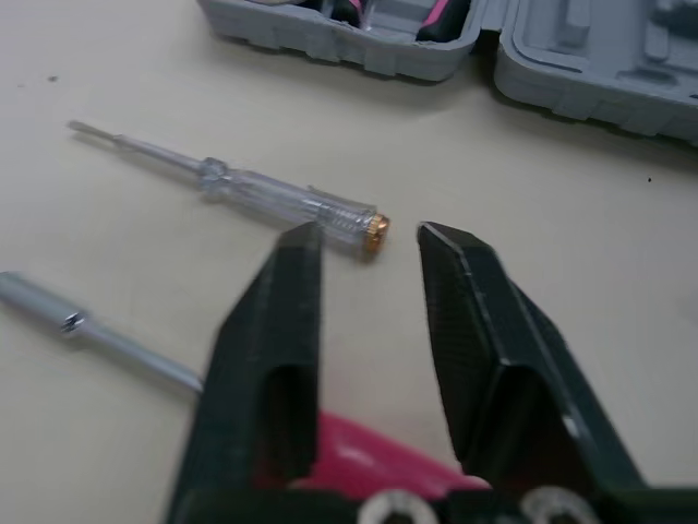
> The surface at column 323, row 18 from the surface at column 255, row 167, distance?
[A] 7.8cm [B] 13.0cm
[A] 7.8cm
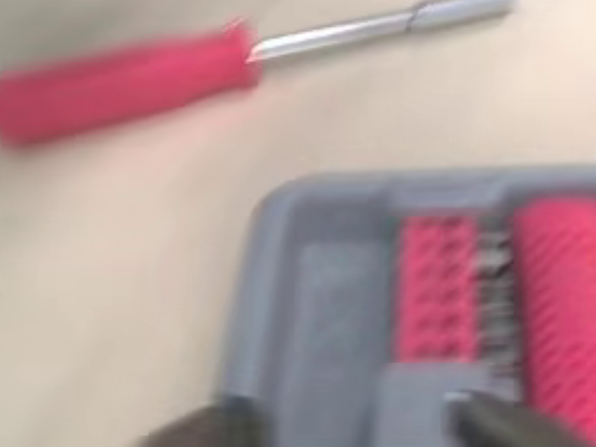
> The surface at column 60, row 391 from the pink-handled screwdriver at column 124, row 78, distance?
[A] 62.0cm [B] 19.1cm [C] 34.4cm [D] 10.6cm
[D] 10.6cm
